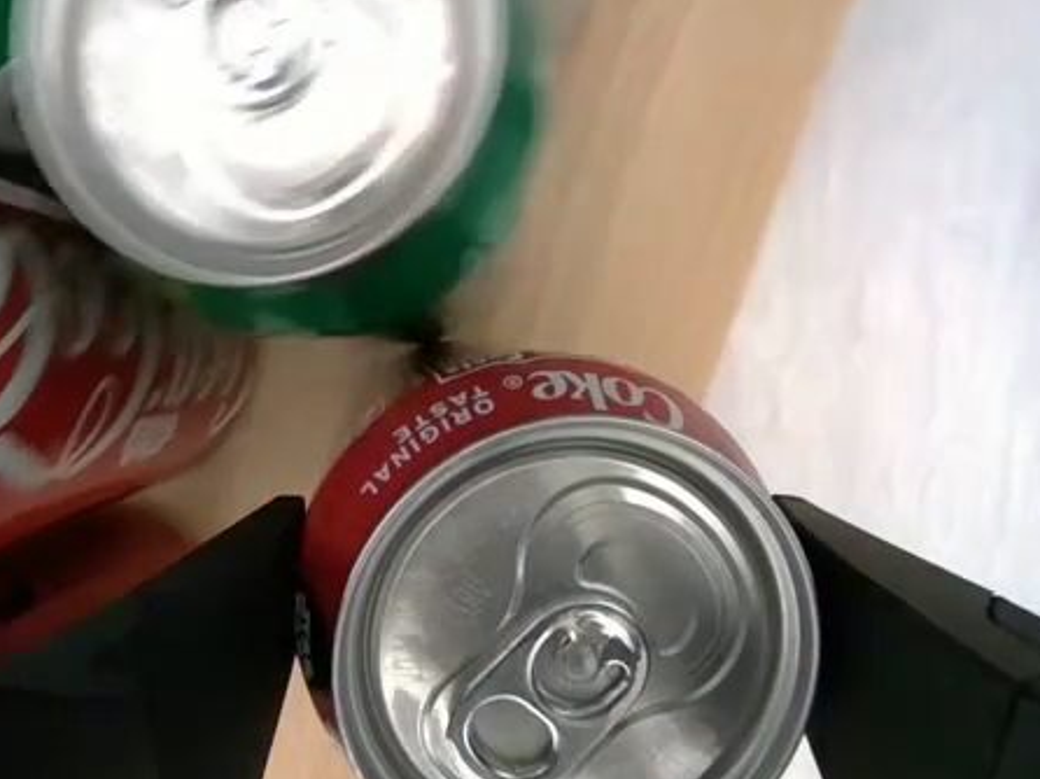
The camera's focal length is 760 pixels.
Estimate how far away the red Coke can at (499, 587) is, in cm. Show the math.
True span ≈ 5.7 cm
Edges: (304, 587), (812, 587)
Span in the image = 812 − 304 = 508 px
Distance = focal length × true span ÷ span in the image = 760 × 5.7 ÷ 508 = 8.5 cm
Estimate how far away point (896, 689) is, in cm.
7.3
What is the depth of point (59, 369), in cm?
11.4
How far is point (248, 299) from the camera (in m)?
0.092
